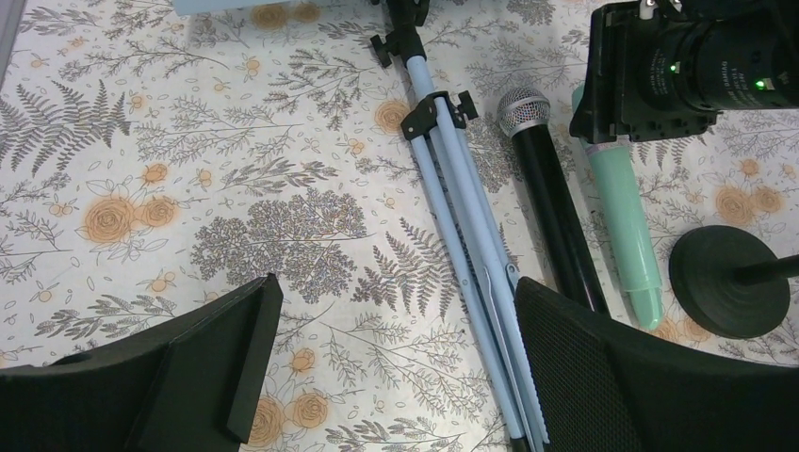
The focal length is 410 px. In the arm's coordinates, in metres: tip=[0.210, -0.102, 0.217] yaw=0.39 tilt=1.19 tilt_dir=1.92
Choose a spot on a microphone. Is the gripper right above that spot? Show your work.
Microphone: pixel (609, 154)
Spot straight below the gripper: (375, 326)
Gap right in the image ~ 0.214 m
Gap up in the image ~ 0.155 m
Image right, in the arm's axes = (cos(yaw), sin(yaw)) = (cos(0.39), sin(0.39)) = (0.925, 0.380)
Image up, in the arm's axes = (-sin(yaw), cos(yaw)) = (-0.380, 0.925)
Move = gap right * image right + gap up * image up = 0.214 * (0.925, 0.380) + 0.155 * (-0.380, 0.925) = (0.139, 0.225) m
Target = tip + move = (0.210, -0.102) + (0.139, 0.225) = (0.349, 0.123) m
Distance to move = sqrt(0.139**2 + 0.225**2) = 0.264 m
Lined up (within 0.02 m)? 0.264 >= 0.02, so no
